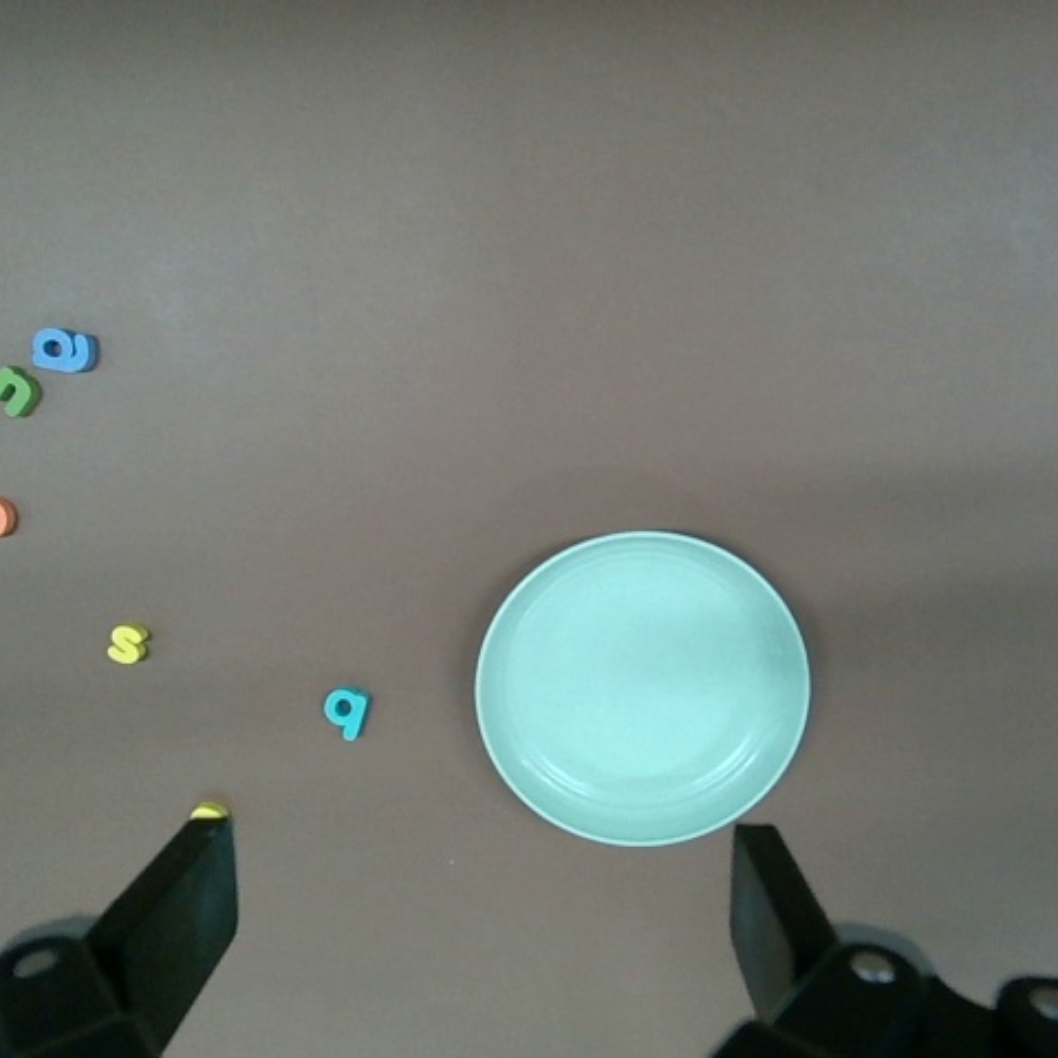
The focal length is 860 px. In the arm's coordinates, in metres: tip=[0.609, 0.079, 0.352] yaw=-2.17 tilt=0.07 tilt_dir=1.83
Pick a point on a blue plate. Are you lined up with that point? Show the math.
Blue plate: at (642, 688)
Where the gripper would land: (550, 532)
Offset right in the picture ≈ 0.055 m
Offset up in the picture ≈ -0.099 m
Picture right, in the arm's axes = (cos(yaw), sin(yaw)) = (cos(-2.17), sin(-2.17)) = (-0.564, -0.826)
Picture up, in the arm's axes = (-sin(yaw), cos(yaw)) = (0.826, -0.564)
Move = offset right × picture right + offset up × picture up = 0.055 × (-0.564, -0.826) + (-0.099) × (0.826, -0.564) = (-0.113, 0.010) m
Target = tip + move = (0.609, 0.079) + (-0.113, 0.010) = (0.496, 0.089) m
Distance to move = √((-0.113)² + 0.010²) = 0.113 m
Lined up (within 0.02 m)? 0.113 ≥ 0.02, so no
